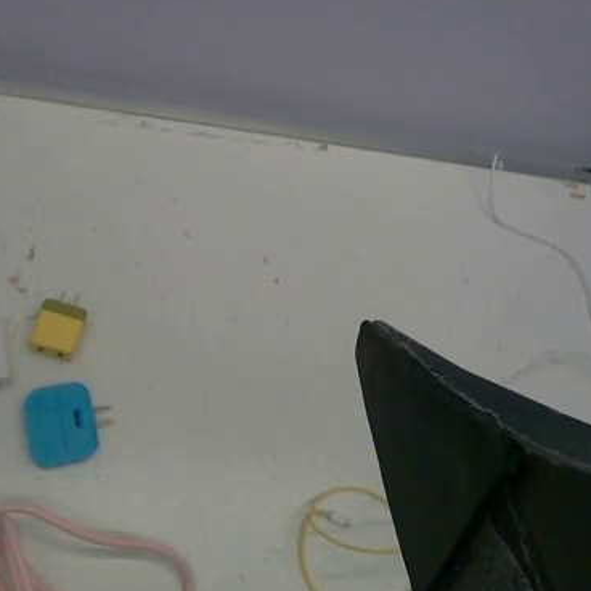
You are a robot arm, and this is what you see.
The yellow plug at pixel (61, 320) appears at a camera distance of 56cm.
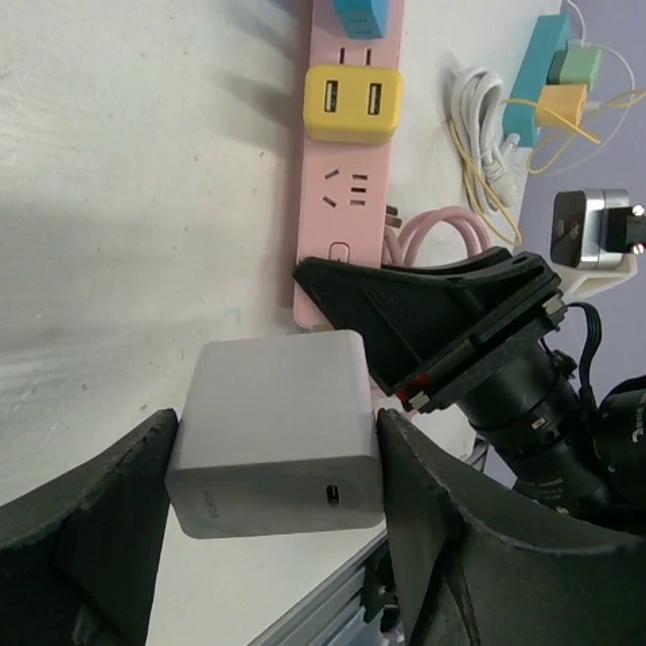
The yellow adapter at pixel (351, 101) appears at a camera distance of 21cm.
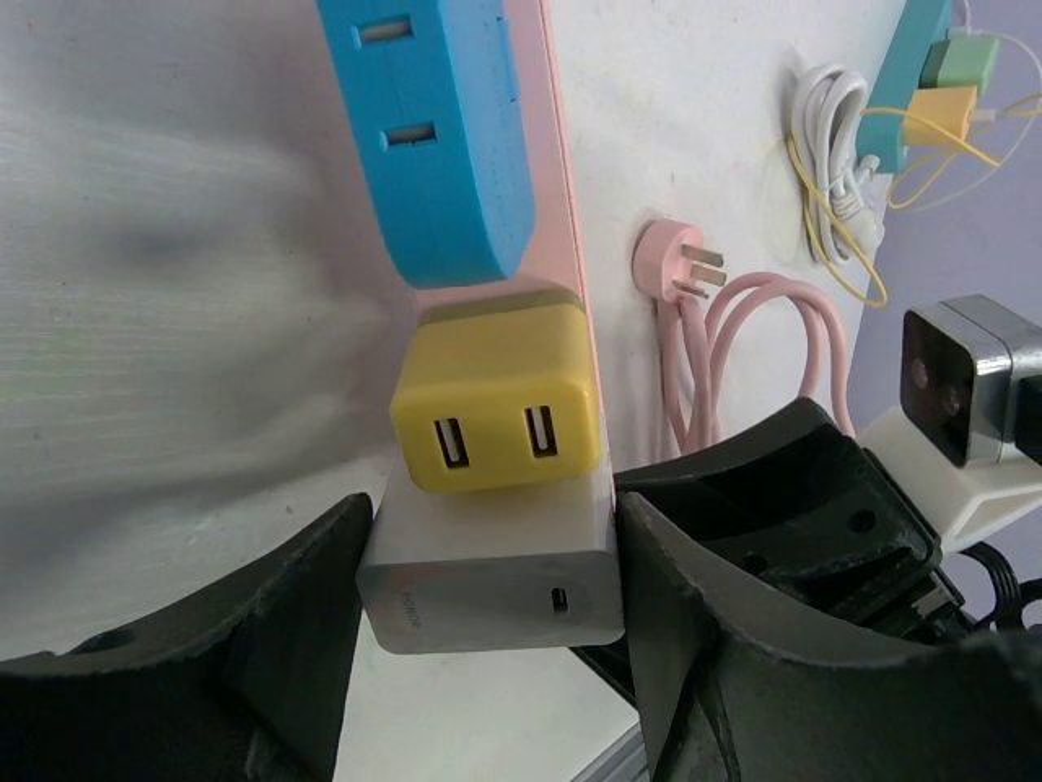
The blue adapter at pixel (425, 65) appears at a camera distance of 9cm.
